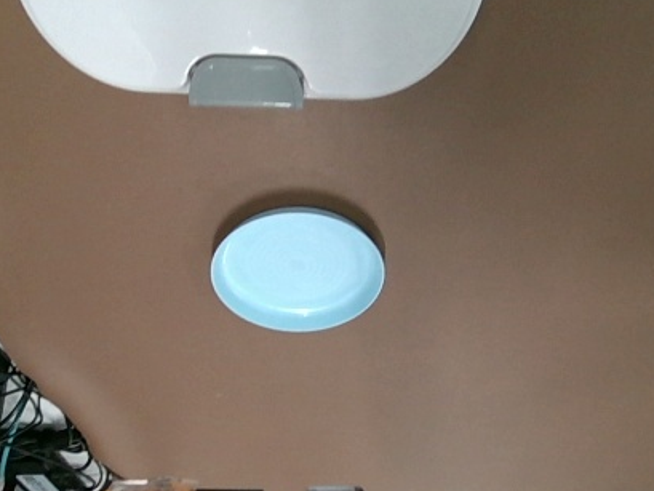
A string stretched from the box at [248, 8] to the blue plate at [298, 269] would measure three hundred eighty millimetres.
The real width of the blue plate at [298, 269] is roughly one hundred eighty-six millimetres.
